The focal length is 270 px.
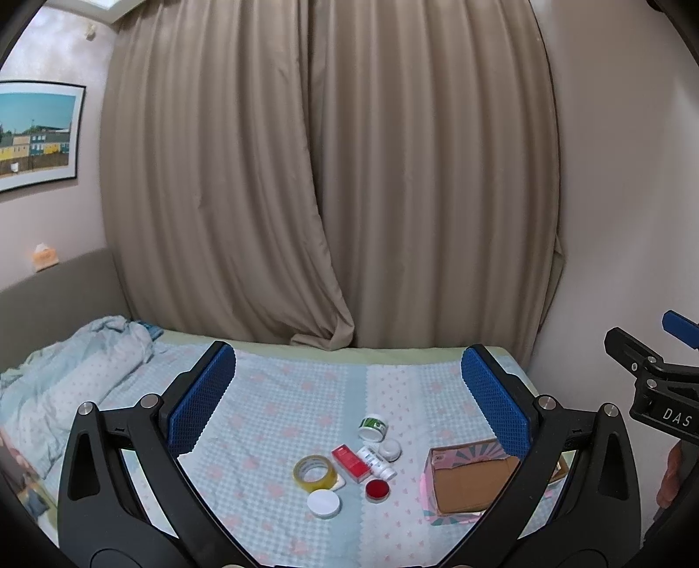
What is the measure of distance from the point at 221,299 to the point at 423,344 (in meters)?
0.826

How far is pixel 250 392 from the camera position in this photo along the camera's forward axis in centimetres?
80.4

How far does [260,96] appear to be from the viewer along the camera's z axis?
736mm

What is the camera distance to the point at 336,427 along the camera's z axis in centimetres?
67.6

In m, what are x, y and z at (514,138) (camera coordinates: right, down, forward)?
(0.529, -0.425, 0.650)

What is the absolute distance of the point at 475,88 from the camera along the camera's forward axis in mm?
622

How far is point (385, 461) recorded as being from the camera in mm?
529

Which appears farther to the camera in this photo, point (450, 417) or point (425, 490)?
point (450, 417)

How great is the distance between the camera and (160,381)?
2.537 feet

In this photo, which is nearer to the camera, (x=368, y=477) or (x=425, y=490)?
(x=425, y=490)

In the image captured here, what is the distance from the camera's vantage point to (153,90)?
2.445 feet

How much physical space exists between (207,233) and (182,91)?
65.3 cm

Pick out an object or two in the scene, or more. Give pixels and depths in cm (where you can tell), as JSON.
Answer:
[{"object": "rumpled quilt", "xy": [65, 375]}, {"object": "red-topped jar", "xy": [377, 490], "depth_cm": 44.3}, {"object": "small white jar", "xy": [389, 450], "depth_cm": 55.4}, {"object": "white lid", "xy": [323, 503]}, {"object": "green-labelled jar", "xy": [373, 427], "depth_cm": 60.9}, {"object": "tape roll", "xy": [313, 470], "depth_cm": 53.0}]

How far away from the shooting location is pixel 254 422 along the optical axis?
0.675 meters

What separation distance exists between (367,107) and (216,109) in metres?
0.573

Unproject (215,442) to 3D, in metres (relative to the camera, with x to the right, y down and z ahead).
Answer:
(-0.371, 0.479, 0.575)

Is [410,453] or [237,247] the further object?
[237,247]

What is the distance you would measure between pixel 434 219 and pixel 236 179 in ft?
2.267
